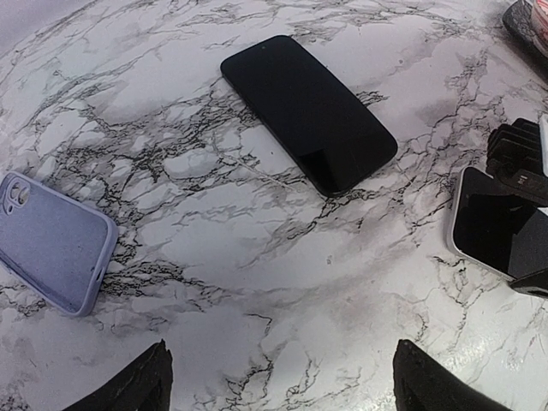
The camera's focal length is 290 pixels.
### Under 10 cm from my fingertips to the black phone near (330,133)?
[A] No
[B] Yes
A

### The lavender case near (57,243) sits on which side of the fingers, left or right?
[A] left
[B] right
A

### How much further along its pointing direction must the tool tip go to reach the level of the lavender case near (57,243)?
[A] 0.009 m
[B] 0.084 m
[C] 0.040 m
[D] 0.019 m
B

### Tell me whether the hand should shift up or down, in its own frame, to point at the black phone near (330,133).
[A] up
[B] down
A

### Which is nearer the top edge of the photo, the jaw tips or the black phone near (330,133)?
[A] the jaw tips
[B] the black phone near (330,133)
B

